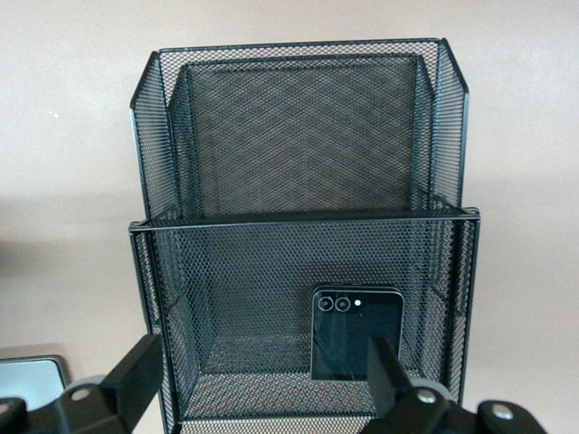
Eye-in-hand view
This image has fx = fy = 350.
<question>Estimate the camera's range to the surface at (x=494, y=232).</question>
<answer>Roughly 40.0 cm.</answer>
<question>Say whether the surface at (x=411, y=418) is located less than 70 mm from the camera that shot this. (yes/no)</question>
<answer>No.</answer>
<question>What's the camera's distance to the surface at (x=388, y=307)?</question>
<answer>Roughly 27.0 cm.</answer>
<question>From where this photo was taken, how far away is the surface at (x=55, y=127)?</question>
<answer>Roughly 37.9 cm.</answer>
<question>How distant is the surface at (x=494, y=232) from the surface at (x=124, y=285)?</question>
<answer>Roughly 44.3 cm.</answer>
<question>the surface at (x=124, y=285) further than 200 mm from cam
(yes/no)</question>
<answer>Yes.</answer>
